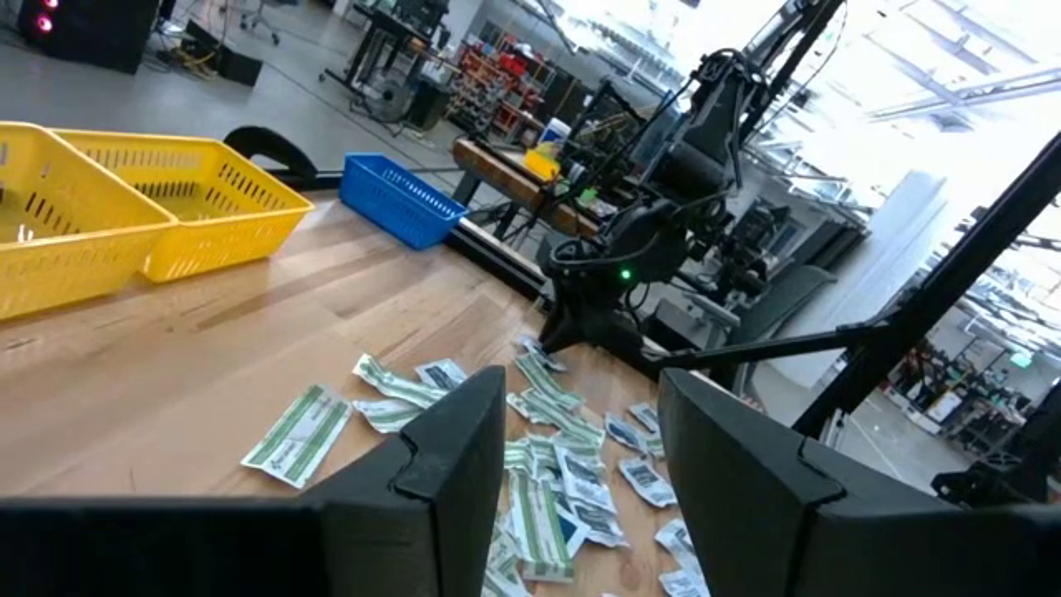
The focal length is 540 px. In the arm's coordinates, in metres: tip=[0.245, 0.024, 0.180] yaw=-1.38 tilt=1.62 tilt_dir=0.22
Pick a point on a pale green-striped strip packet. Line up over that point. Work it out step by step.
Pale green-striped strip packet: at (289, 453)
Spot straight below the gripper: below the picture
Error right in the picture ≈ -0.063 m
Error up in the picture ≈ 0.165 m
Picture right, in the arm's axes = (cos(yaw), sin(yaw)) = (cos(-1.38), sin(-1.38)) = (0.190, -0.982)
Picture up, in the arm's axes = (-sin(yaw), cos(yaw)) = (0.982, 0.190)
Move = error right × picture right + error up × picture up = -0.063 × (0.190, -0.982) + 0.165 × (0.982, 0.190) = (0.150, 0.093) m
Goal = tip + move = (0.245, 0.024) + (0.150, 0.093) = (0.395, 0.117) m
Length of the move = √(0.150² + 0.093²) = 0.176 m
Already lined up (within 0.02 m)? 0.176 ≥ 0.02, so no
